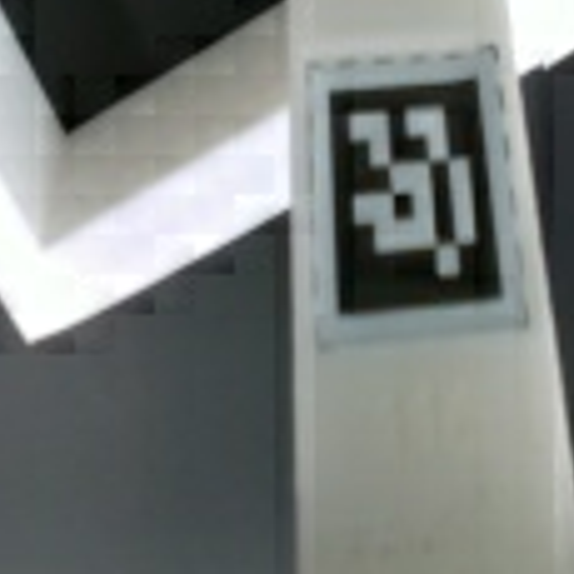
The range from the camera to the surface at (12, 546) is 37.8 centimetres.
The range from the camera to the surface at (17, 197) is 24.9 centimetres.
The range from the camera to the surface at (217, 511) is 35.9 centimetres.
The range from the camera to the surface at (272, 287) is 29.8 centimetres.
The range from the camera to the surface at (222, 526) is 36.4 centimetres.
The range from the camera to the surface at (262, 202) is 24.1 centimetres.
